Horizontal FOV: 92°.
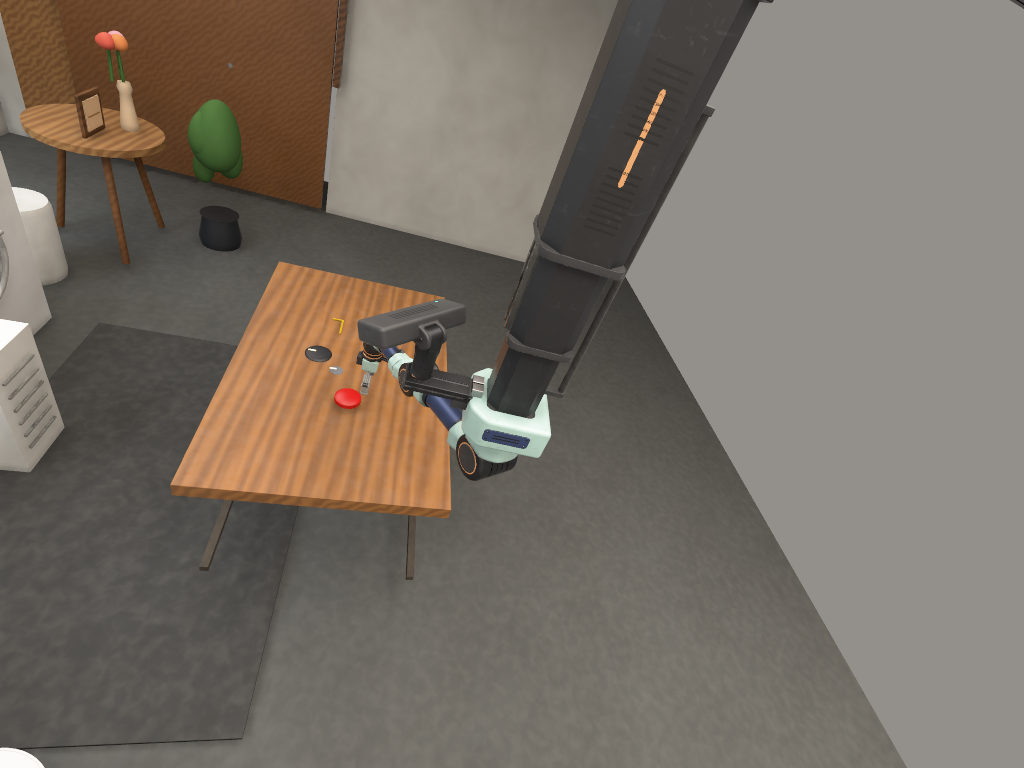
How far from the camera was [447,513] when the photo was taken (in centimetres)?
161.3

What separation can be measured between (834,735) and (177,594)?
298.5cm

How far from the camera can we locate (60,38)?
3557 millimetres

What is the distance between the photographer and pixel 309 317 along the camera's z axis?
2.094m

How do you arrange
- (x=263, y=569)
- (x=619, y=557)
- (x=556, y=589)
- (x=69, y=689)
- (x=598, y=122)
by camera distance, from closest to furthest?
(x=598, y=122) → (x=69, y=689) → (x=263, y=569) → (x=556, y=589) → (x=619, y=557)

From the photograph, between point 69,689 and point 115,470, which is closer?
point 69,689

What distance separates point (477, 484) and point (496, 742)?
1.212 metres

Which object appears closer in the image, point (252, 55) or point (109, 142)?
point (109, 142)

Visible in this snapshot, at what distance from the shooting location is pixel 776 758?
217.4cm

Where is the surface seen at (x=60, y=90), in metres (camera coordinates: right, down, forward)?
(-3.447, -2.241, 3.757)

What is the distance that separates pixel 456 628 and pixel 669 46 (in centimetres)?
218.4

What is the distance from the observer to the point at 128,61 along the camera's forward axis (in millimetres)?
3618

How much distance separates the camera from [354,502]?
1516mm

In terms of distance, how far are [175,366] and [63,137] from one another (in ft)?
4.572

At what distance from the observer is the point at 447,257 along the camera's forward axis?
470.5 centimetres

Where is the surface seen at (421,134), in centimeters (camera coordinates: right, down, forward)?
(-78.2, -215.6, 425.3)

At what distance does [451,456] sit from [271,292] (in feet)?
4.262

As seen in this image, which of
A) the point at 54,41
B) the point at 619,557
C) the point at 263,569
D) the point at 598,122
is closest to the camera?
the point at 598,122

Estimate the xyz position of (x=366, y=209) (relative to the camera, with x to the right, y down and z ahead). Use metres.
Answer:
(-1.367, -1.640, 4.623)

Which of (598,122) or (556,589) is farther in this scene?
(556,589)

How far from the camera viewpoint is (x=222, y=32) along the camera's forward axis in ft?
11.714

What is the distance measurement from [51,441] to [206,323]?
3.554 ft

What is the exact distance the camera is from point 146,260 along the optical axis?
3289 millimetres
